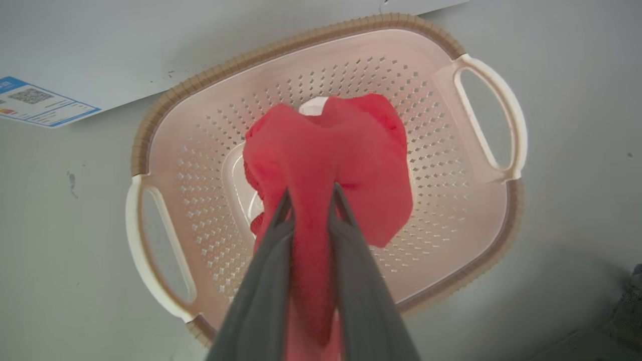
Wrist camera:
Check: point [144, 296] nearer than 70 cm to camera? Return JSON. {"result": true}
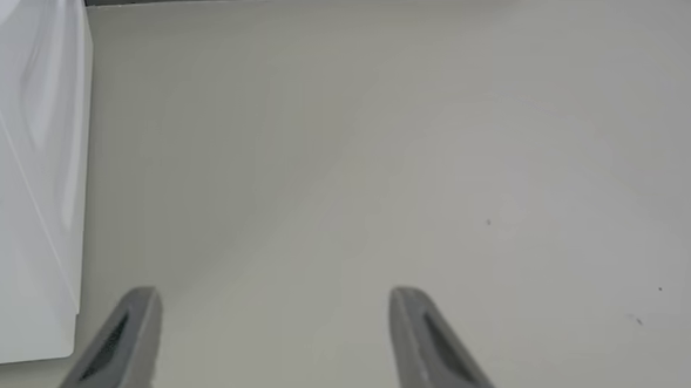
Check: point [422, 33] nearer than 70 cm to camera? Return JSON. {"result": false}
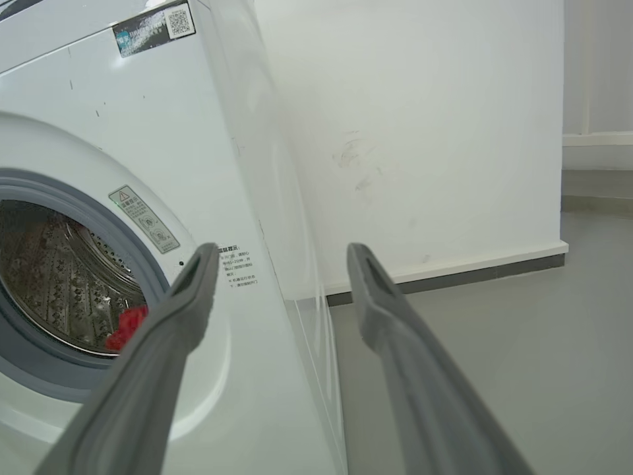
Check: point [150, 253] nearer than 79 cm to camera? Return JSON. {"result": true}
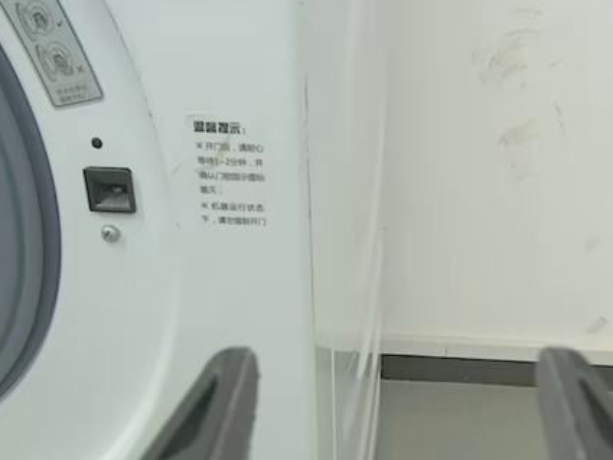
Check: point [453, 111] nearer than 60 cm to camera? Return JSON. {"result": false}
